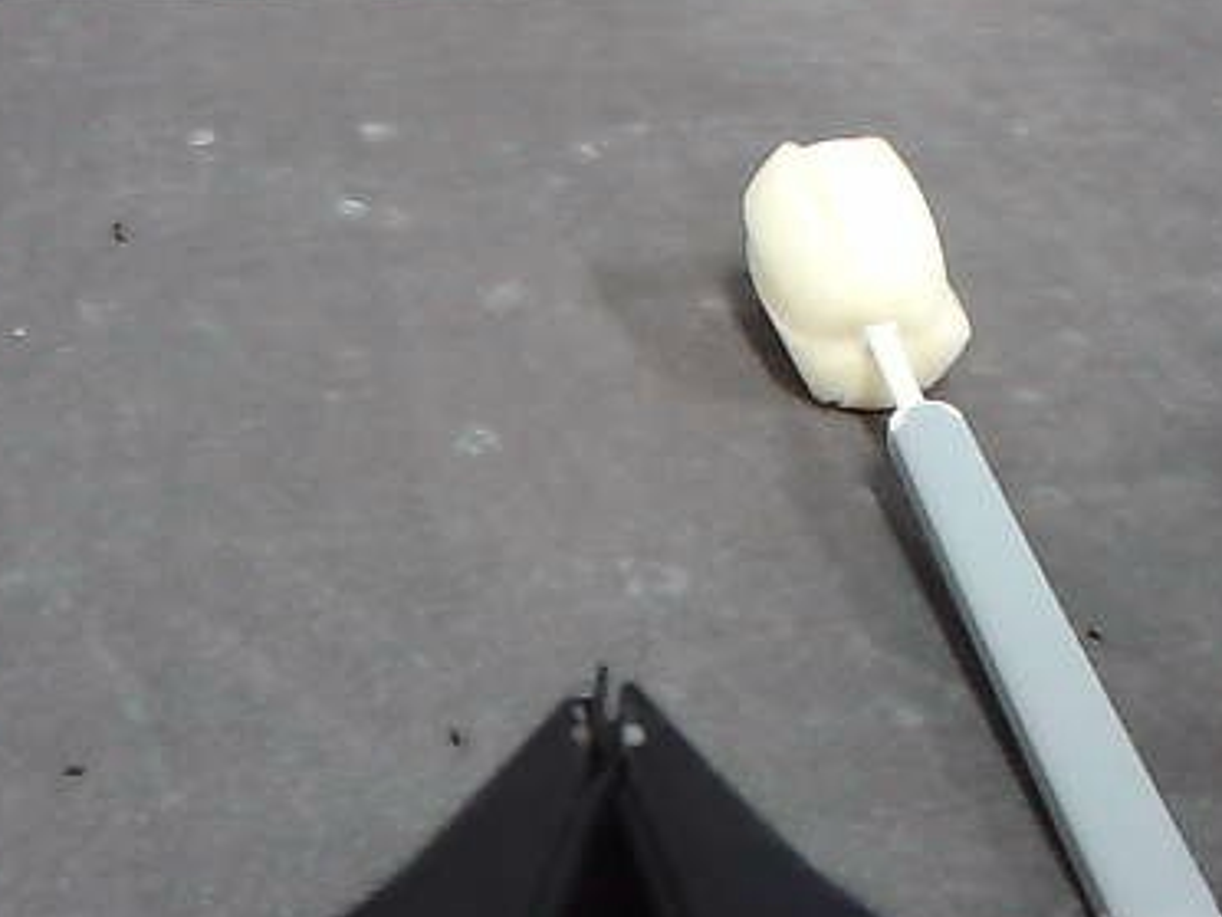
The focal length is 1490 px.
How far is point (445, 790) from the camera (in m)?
0.285
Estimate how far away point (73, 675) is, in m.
0.307
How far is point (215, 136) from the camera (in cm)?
56.2
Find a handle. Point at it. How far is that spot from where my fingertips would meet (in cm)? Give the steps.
Where the fingertips would meet: pixel (605, 734), depth ≈ 13.3 cm
Handle: pixel (1154, 905), depth ≈ 25.7 cm
Forward = object depth − fingertip depth = 25.7 − 13.3 = 12.4 cm
Right of the fingertips ≈ 9.4 cm
Down from the fingertips ≈ 5.4 cm
Total distance = √(forward² + right² + down²) = √(12.4² + 9.4² + 5.4²) = 16.5 cm
